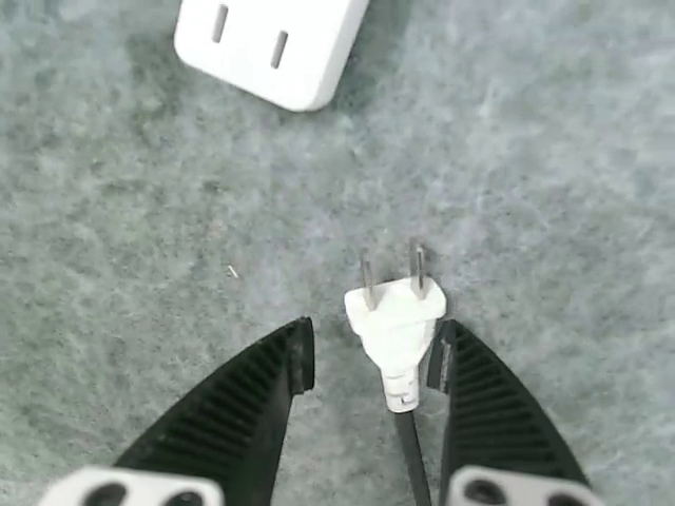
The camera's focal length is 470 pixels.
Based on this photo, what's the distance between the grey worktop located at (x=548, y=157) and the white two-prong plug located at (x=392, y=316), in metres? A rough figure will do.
0.06 m.

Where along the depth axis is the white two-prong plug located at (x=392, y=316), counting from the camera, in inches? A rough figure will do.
5 in.

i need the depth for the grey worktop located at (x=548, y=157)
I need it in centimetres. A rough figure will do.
11 cm.

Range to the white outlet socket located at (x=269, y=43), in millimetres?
90 mm.

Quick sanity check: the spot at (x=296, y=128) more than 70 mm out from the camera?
Yes.

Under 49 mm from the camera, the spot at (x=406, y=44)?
No.

